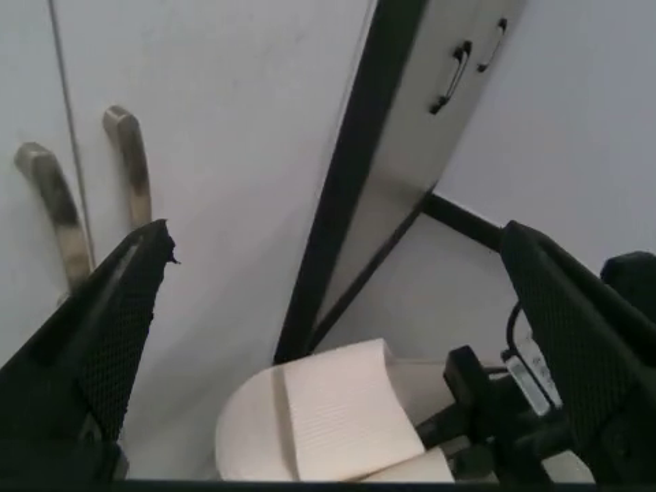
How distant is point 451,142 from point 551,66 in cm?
22.3

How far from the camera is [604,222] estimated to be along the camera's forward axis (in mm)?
980

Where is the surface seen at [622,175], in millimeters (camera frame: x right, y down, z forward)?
(581, -139, 917)

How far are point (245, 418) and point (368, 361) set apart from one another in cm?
9.9

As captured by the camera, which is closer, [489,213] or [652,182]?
[652,182]

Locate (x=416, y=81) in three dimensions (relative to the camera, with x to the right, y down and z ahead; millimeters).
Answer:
(99, -188, 518)

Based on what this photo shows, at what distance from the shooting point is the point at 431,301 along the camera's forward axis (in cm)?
103.1

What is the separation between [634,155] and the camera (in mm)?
890

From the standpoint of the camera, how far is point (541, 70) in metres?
0.880

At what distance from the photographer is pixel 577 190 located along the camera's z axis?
0.973 meters

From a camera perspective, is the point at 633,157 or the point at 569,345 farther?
the point at 633,157

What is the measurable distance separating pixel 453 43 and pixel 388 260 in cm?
58.1

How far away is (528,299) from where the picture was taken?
4.70 inches

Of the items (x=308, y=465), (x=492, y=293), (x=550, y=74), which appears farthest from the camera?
(x=492, y=293)

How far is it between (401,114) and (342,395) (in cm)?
35.3

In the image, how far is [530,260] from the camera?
11.8 centimetres

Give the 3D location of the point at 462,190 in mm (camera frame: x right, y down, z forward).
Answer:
(318, -132, 1091)

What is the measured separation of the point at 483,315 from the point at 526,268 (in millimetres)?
981

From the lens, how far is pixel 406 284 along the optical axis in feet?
3.414

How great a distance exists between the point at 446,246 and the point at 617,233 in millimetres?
359

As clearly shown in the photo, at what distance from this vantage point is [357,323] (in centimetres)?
94.4

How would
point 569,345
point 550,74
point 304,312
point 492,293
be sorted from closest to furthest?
point 569,345 → point 304,312 → point 550,74 → point 492,293

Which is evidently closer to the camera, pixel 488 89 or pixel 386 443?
pixel 386 443
